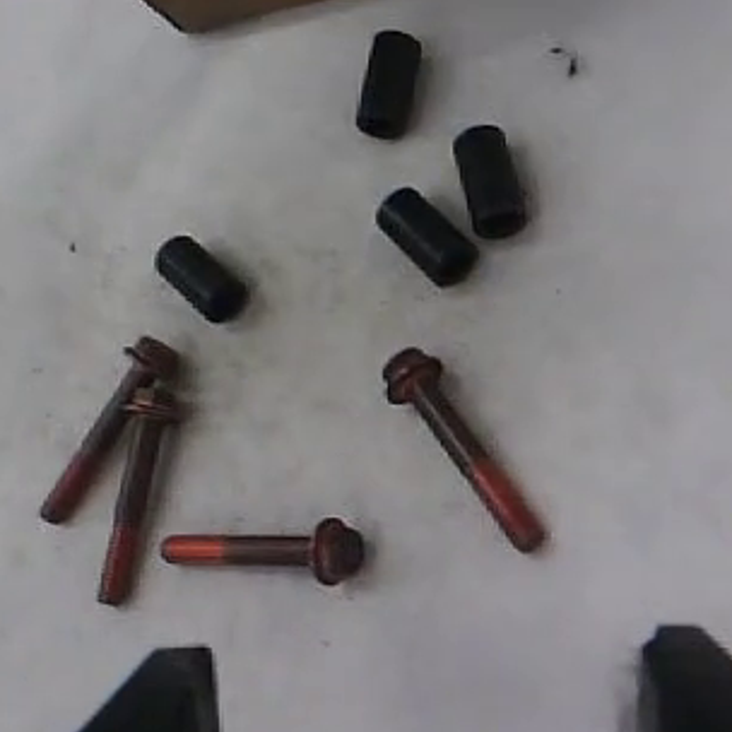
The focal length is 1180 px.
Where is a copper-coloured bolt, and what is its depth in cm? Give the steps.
Location: (410, 374)
Endpoints: (394, 356), (545, 534)
Size in the image = sqrt((545 - 394)^2 + (534 - 356)^2) = 233 px
Actual size: about 7.1 cm
Distance from the camera = focal length * actual size / size in the image = 1180 * 7.1 / 233 = 36.0 cm
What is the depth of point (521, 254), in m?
0.372
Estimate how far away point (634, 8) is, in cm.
38.3
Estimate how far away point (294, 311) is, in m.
0.405
